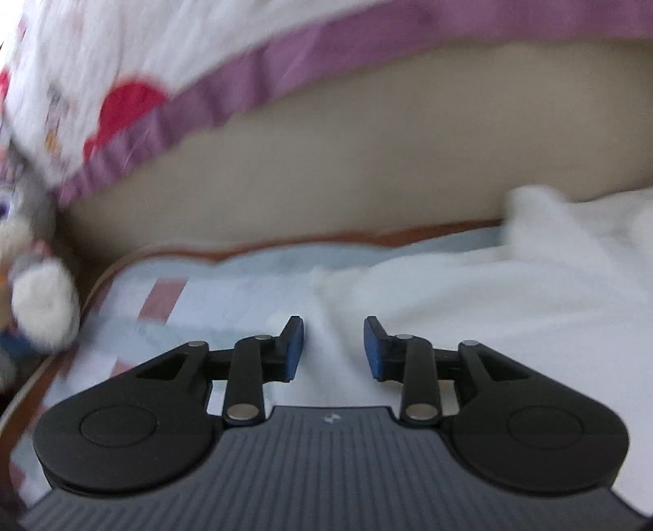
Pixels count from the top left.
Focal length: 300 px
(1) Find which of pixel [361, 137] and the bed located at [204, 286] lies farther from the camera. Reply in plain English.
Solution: Of the pair pixel [361, 137] and the bed located at [204, 286], the one farther out is the bed located at [204, 286].
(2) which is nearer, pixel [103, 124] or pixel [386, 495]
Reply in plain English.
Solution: Between pixel [103, 124] and pixel [386, 495], the one more in the foreground is pixel [386, 495].
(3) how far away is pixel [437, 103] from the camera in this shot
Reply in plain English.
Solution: In this image, the depth of pixel [437, 103] is roughly 7.9 in.
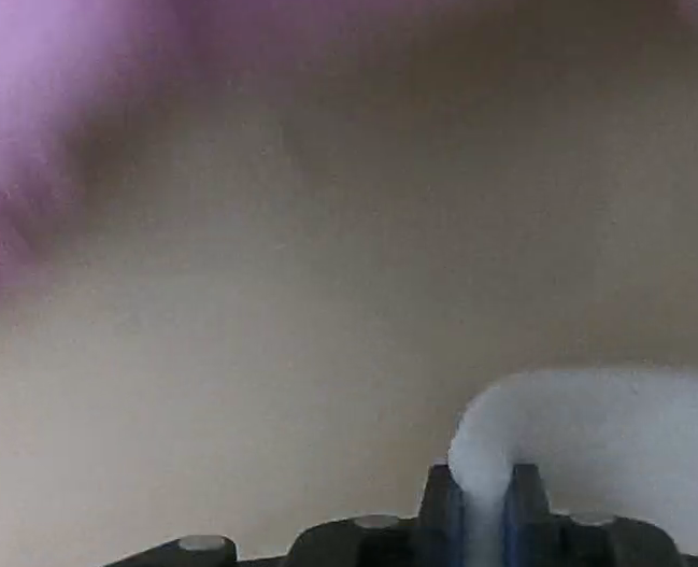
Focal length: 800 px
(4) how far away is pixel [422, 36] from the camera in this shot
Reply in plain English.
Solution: In this image, the depth of pixel [422, 36] is roughly 6.5 in.
